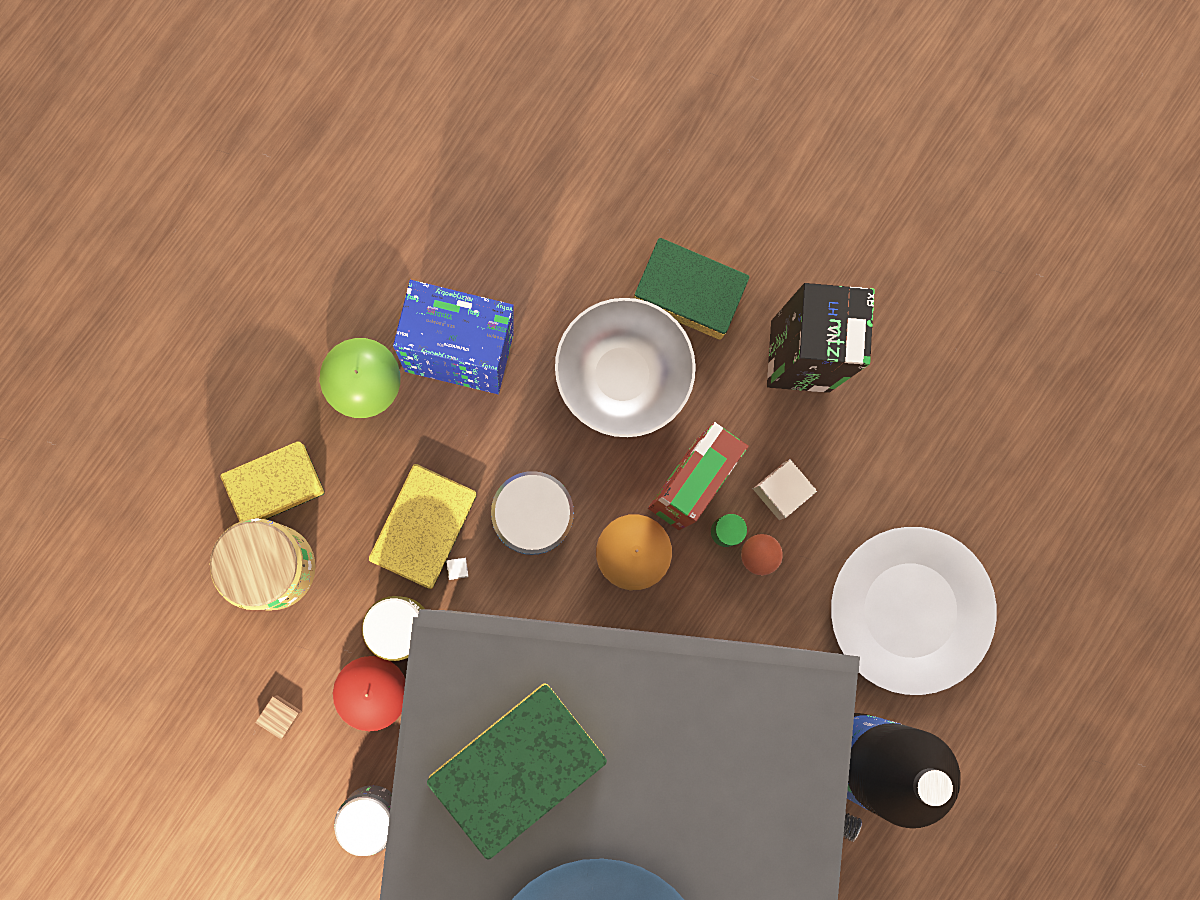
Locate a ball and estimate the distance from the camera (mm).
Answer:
[761,554], 1643 mm

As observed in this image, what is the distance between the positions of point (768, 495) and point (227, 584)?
1.799 ft

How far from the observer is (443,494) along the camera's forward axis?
1.650 metres

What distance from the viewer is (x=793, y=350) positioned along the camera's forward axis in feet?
5.073

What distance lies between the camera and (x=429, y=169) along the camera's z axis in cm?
170.9

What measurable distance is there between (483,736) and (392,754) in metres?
0.567

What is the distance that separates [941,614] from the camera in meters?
1.686

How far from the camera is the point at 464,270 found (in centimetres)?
170.0

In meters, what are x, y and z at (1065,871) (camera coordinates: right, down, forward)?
(0.485, 0.439, 1.669)

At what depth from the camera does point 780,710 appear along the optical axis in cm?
114.9

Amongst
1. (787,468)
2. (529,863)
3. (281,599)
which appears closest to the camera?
(529,863)

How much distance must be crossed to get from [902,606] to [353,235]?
69.9 centimetres

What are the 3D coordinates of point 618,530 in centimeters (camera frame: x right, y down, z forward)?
(1.9, 8.1, 161.8)

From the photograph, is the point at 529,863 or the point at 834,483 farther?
the point at 834,483

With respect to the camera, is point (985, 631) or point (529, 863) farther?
point (985, 631)

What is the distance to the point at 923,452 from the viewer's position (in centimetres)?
170.6

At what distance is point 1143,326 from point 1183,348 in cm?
4.9

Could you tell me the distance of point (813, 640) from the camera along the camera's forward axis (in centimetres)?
168.0
